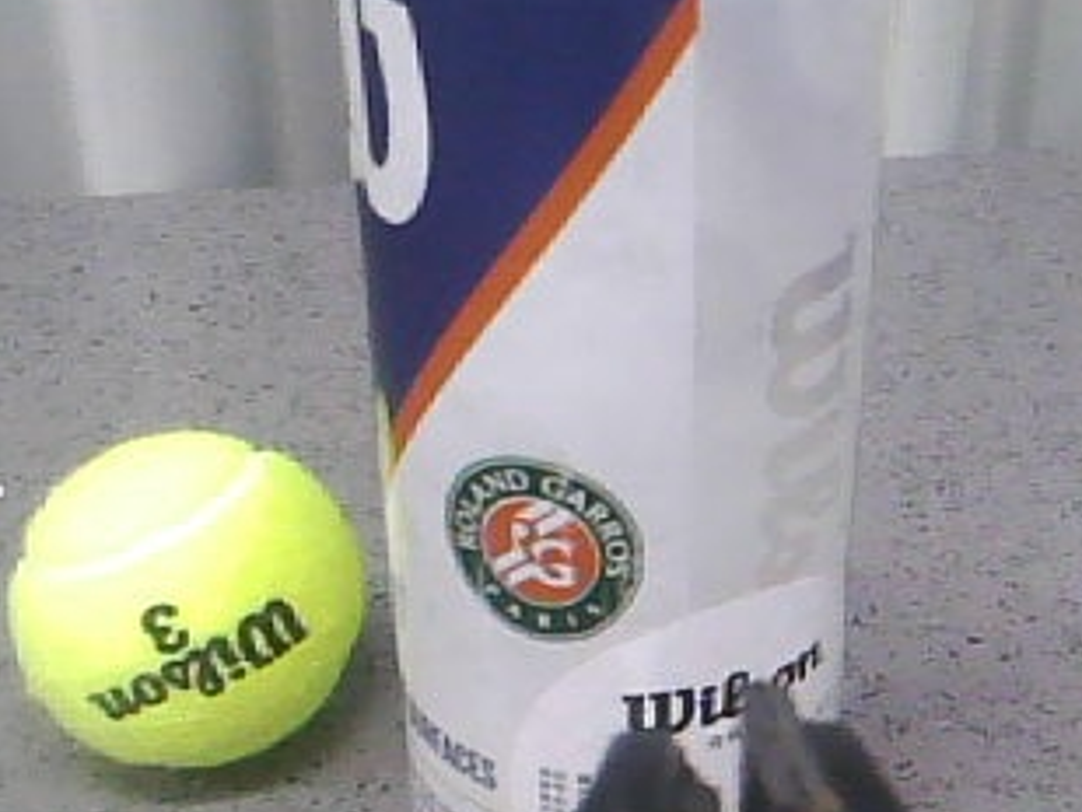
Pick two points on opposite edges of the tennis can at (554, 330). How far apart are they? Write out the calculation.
Real size ~ 6.8 cm
Endpoints: (373, 349), (871, 298)
Apparent size = sqrt((871 - 373)**2 + (349 - 298)**2) = 501 px
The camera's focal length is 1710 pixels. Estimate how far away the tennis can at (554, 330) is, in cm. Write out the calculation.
Depth = focal length * real size / apparent size = 1710 * 6.8 / 501 = 23.2 cm
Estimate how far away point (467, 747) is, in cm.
26.1
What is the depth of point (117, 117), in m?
0.580
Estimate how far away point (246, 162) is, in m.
0.612
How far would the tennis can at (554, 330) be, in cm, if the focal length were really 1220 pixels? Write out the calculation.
Depth = focal length * real size / apparent size = 1220 * 6.8 / 501 = 16.6 cm
